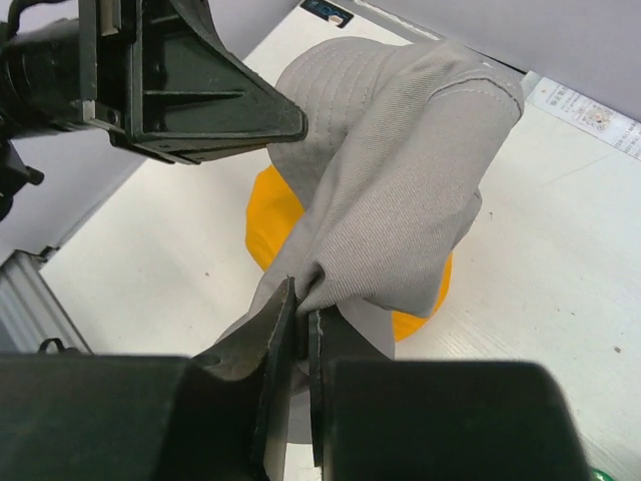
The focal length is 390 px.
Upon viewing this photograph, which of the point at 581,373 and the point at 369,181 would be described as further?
the point at 581,373

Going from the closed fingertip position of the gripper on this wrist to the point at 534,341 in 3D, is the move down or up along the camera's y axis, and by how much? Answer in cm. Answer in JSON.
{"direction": "down", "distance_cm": 9.5}

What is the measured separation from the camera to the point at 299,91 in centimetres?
19.2

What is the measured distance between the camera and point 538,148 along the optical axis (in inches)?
20.83

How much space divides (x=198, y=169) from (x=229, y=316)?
0.259 metres

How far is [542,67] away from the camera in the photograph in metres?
0.557

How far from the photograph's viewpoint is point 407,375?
1.35 inches

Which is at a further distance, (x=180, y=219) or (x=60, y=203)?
(x=60, y=203)

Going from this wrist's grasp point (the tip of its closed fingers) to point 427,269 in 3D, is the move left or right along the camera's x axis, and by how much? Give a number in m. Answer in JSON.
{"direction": "right", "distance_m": 0.042}

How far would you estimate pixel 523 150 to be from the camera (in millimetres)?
533

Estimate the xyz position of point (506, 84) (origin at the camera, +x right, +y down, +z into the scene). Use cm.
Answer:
(7.2, -6.3, 15.1)

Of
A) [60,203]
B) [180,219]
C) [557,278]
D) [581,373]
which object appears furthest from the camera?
[60,203]

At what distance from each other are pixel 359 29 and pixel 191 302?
1.738 ft

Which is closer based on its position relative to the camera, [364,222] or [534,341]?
[364,222]

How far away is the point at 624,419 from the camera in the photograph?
411 millimetres

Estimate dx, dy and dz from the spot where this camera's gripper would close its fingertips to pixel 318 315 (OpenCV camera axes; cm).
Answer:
(0.6, 0.3, -4.0)

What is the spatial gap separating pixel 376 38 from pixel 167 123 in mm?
563

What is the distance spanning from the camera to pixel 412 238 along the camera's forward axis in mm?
127

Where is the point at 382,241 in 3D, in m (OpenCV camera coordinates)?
(0.019, -0.002, 0.124)

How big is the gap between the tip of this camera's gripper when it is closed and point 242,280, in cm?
43.9

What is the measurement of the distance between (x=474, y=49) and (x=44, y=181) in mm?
734

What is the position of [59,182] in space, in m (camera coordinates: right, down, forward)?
(-0.447, -0.109, 0.664)

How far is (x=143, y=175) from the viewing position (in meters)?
0.683

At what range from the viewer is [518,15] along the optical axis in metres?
0.518

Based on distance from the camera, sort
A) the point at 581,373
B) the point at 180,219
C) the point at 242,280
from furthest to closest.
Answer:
the point at 180,219, the point at 242,280, the point at 581,373

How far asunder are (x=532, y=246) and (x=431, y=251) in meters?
0.428

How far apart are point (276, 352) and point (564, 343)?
0.472m
